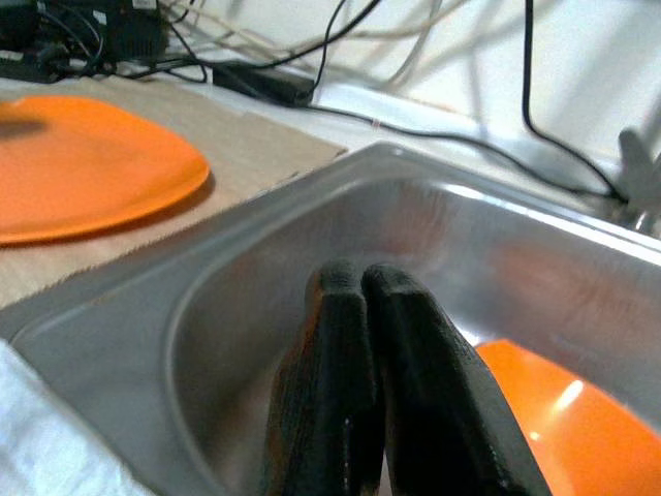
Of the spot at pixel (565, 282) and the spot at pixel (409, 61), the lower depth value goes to the spot at pixel (565, 282).
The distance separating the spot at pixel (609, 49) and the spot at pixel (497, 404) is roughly 463 mm.
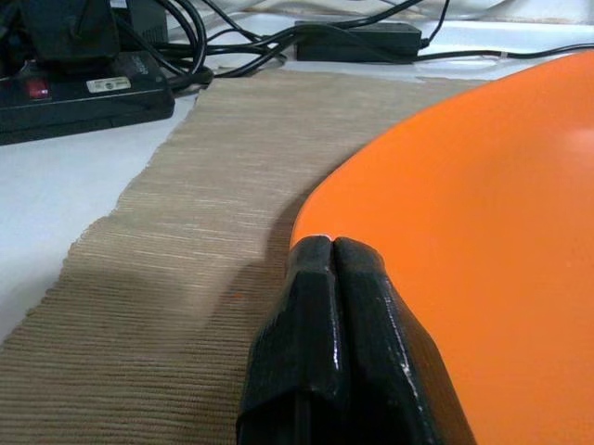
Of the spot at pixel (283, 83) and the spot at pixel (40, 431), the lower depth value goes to the spot at pixel (40, 431).
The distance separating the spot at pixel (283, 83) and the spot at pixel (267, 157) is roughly 132 mm.
